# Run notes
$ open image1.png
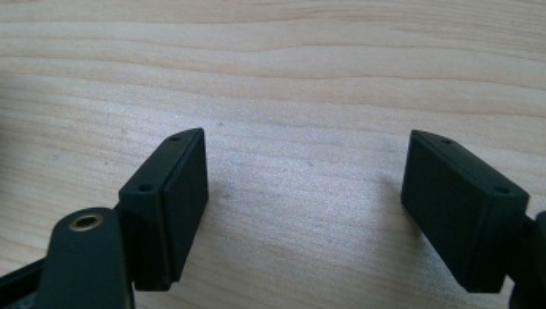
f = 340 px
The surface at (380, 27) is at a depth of 14.4 centimetres.
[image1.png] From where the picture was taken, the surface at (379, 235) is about 10.3 centimetres away.
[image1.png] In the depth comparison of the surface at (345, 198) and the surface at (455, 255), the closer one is the surface at (455, 255).
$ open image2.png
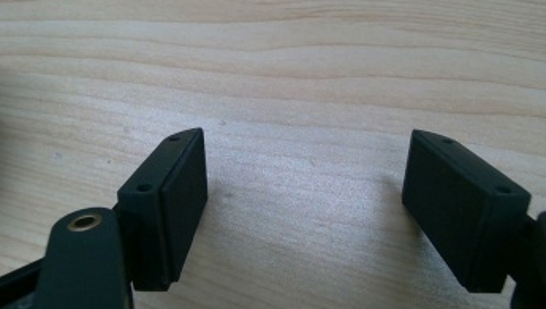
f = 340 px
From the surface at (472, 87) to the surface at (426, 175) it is 6.8 centimetres.
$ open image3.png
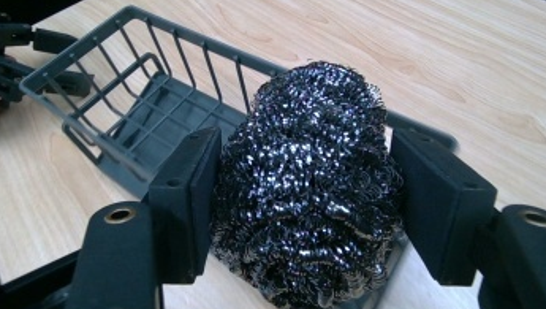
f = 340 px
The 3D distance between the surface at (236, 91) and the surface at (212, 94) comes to 2.3 centimetres.
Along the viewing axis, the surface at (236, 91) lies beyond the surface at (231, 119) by 7.2 centimetres.
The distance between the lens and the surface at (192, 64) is 35.3 centimetres.
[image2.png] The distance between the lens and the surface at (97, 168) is 11.3 centimetres.
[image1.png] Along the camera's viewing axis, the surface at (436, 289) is 9.6 centimetres out.
